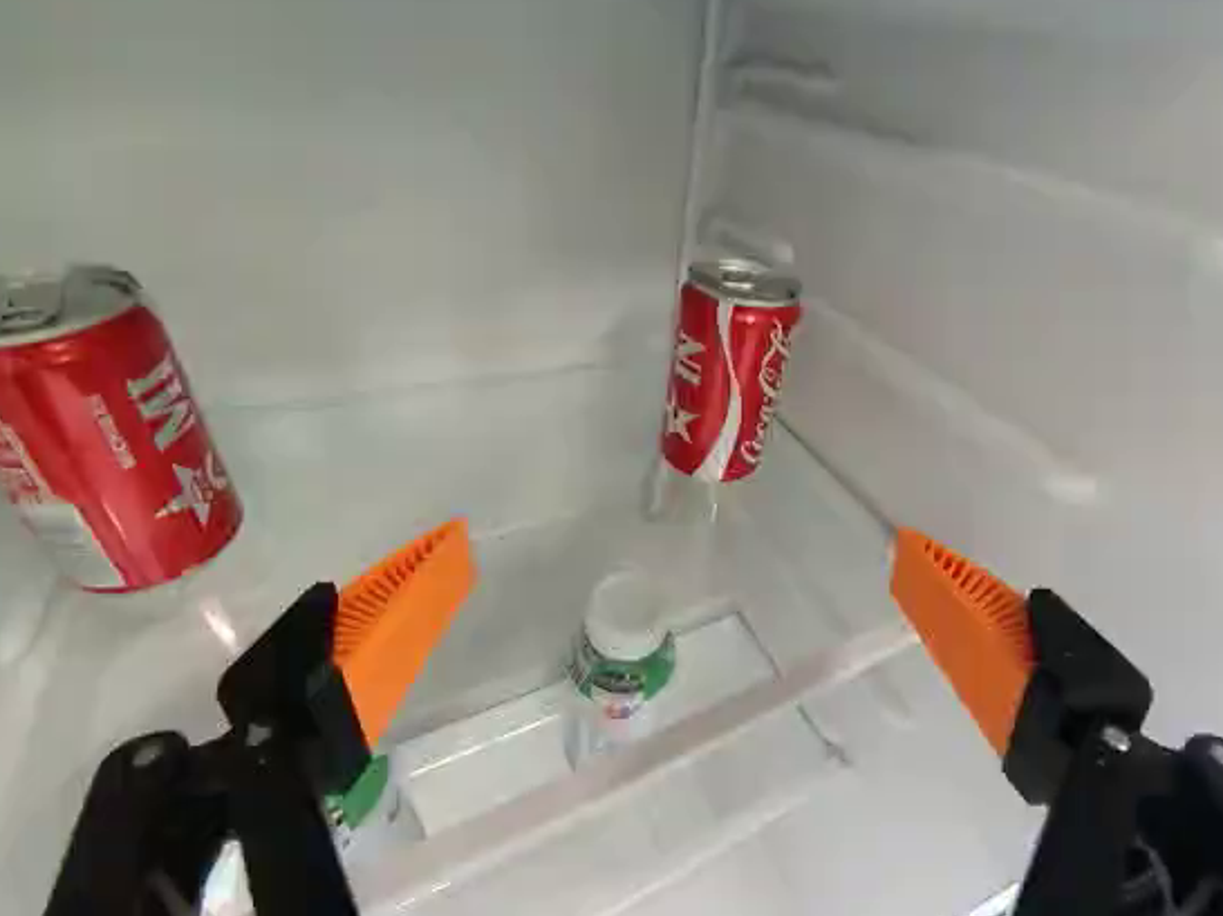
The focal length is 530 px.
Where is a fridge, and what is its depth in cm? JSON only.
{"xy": [408, 126], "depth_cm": 26.0}
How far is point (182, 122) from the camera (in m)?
0.221
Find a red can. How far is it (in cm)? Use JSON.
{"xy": [738, 319], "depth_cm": 22.8}
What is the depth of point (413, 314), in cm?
30.4
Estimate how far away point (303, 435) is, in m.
0.308
